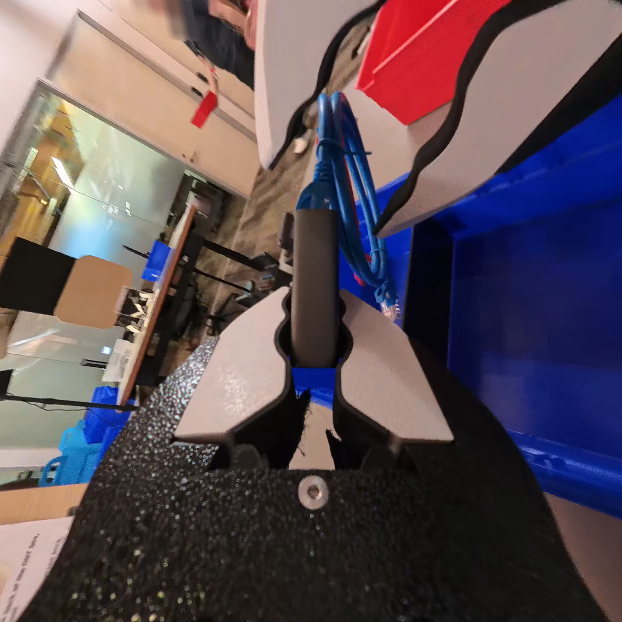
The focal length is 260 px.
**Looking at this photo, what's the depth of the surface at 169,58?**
335.9 cm

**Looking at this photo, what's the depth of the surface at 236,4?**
165.8 cm

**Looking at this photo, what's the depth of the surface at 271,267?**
55.0 cm

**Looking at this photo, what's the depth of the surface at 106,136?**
313.6 cm

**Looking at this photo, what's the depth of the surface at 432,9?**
40.9 cm

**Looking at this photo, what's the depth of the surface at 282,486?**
5.0 cm

